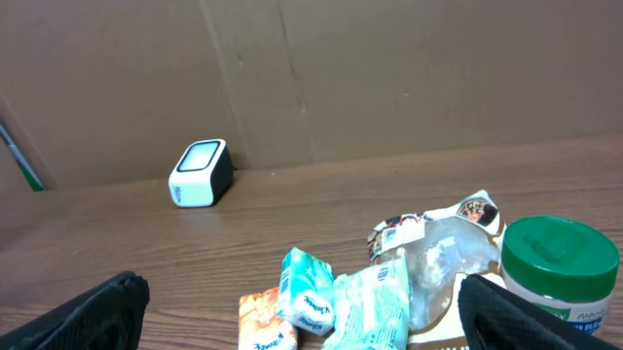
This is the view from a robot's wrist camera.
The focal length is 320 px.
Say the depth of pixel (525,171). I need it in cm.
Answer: Approximately 46.8 cm.
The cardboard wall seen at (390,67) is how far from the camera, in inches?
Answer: Somewhere near 21.7 in.
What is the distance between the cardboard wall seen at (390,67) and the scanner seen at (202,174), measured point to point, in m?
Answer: Just about 0.381 m.
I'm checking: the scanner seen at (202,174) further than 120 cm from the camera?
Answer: no
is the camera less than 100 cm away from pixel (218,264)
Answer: yes
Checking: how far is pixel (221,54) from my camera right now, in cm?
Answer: It's about 60.5 cm away.
